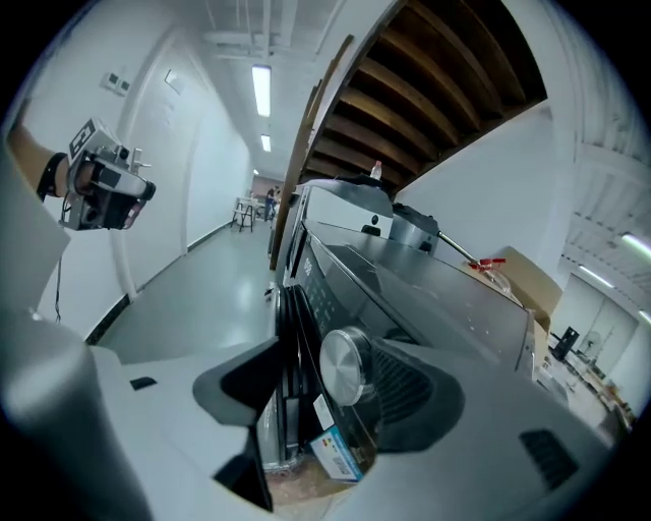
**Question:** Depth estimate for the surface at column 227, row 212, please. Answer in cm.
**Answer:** 297.5 cm.

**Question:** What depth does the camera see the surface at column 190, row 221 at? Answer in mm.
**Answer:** 1572 mm.

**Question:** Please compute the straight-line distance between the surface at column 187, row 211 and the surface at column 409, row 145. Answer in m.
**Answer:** 2.476 m.

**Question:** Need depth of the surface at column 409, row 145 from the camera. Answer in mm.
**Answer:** 1123 mm.

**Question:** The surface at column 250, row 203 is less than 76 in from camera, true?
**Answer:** No.

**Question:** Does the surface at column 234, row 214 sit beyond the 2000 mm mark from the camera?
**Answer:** Yes.

